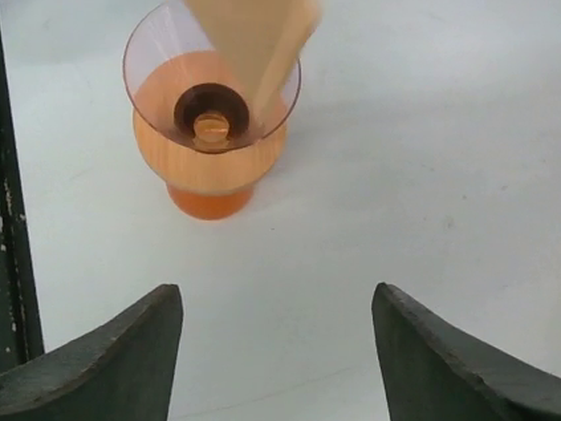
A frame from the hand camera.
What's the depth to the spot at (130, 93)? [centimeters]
That's 38.4 centimeters.
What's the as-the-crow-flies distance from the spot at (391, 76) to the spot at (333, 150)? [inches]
approx 4.7 inches
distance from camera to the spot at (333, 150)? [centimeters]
It's 56.9 centimeters away.
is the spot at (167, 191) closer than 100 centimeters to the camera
Yep
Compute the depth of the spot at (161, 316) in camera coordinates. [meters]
Its depth is about 0.128 meters.
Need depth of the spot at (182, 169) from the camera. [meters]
It's roughly 0.390 meters from the lens.
